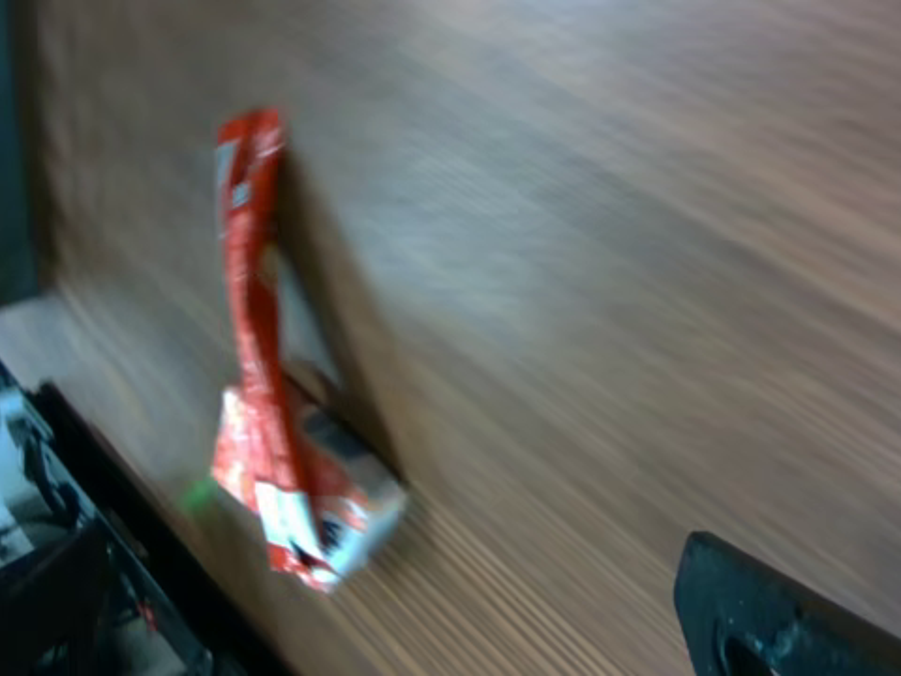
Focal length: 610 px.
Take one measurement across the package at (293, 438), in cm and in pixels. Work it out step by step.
Physical size ≈ 14.0 cm
Edges: (219, 216), (341, 580)
Apparent size = √((341 - 219)² + (580 - 216)²) = 384 px
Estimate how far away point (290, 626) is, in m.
0.335
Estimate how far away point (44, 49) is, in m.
0.266
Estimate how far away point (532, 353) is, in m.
0.160
